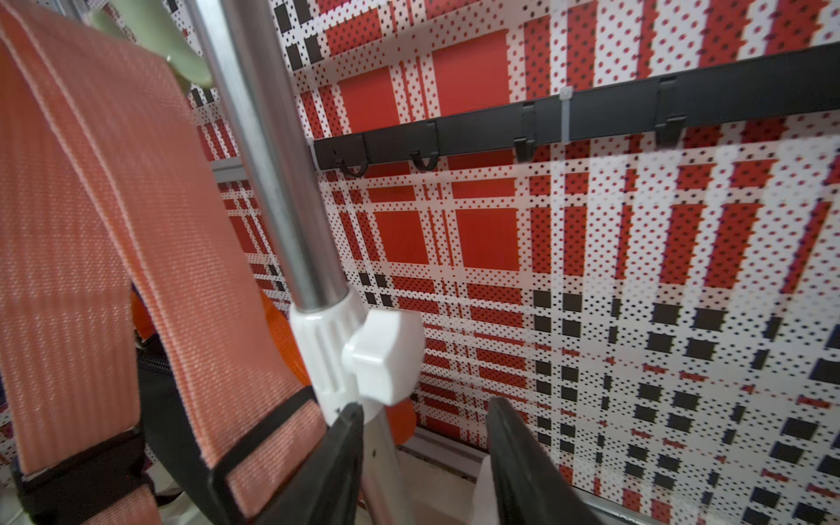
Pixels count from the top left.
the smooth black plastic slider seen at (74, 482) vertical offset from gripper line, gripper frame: down by 7.2 cm
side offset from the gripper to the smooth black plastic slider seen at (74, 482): left by 17.6 cm
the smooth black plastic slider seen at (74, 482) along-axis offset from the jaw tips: 2.1 cm
